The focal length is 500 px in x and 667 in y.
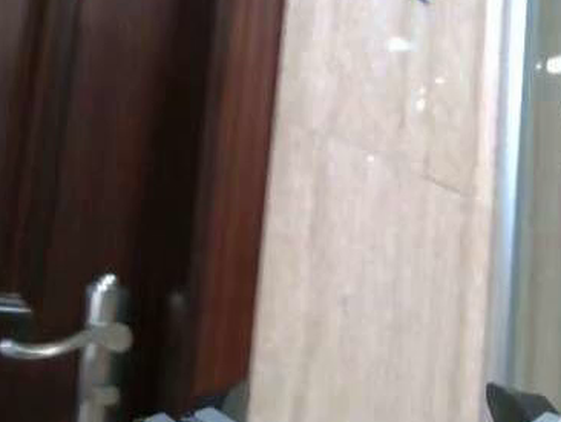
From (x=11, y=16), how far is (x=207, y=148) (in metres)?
0.227

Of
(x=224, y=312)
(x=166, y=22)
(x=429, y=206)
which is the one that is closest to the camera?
(x=224, y=312)

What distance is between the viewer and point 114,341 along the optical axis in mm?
559

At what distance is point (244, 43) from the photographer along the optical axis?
0.580 meters

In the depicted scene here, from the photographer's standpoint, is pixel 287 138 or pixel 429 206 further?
pixel 429 206

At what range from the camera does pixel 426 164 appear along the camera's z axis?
75.9 cm

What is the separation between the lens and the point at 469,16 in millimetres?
835

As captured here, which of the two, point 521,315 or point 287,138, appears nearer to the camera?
point 287,138

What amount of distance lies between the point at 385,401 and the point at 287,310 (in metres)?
0.198

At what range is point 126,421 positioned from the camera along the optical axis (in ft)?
1.966

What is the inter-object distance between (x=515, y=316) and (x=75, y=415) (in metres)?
0.680

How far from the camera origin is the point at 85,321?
0.590 metres

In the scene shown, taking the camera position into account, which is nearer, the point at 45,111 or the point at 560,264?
the point at 45,111

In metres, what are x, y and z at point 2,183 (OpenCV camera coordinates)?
(-0.286, -0.021, 0.560)

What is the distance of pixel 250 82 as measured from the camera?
57.8 cm

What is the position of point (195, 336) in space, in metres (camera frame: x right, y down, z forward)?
(-0.088, 0.100, 0.543)

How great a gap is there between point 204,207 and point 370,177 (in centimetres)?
24.8

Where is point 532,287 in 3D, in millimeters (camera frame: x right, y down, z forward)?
(437, 99, 818)

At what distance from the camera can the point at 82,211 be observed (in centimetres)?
59.5

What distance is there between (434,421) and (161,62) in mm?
555

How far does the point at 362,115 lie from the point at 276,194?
0.537 feet

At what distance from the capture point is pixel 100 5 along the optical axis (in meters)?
0.614

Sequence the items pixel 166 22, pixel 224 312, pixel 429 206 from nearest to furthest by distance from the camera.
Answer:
1. pixel 224 312
2. pixel 166 22
3. pixel 429 206
